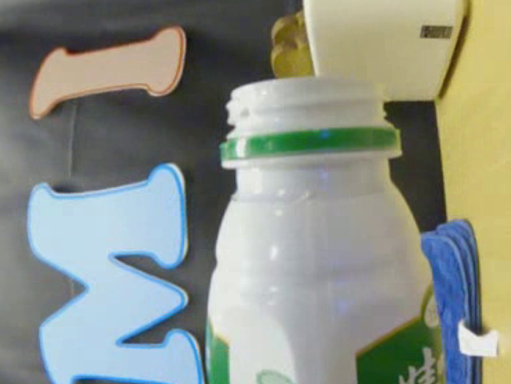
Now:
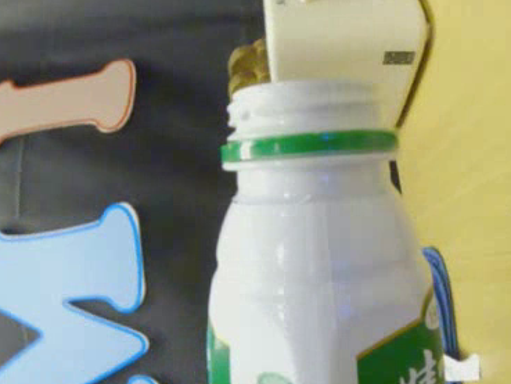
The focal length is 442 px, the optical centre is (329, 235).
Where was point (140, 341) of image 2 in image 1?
[180, 296]
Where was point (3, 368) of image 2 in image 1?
[49, 319]
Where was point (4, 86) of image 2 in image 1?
[58, 53]
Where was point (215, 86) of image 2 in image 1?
[261, 53]
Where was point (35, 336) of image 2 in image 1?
[81, 289]
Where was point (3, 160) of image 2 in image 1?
[56, 122]
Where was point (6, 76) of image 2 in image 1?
[59, 44]
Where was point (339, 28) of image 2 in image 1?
[376, 2]
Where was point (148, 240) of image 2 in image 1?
[193, 199]
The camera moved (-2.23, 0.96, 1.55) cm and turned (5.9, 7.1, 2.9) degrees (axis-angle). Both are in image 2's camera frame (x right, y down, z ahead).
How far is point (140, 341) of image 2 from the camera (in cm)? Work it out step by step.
In image 1: (180, 296)
Lens distortion: too large to triangulate
Depth ~ 55.1 cm
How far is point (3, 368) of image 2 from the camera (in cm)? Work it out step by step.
In image 1: (49, 319)
Lens distortion: too large to triangulate
Depth ~ 53.4 cm
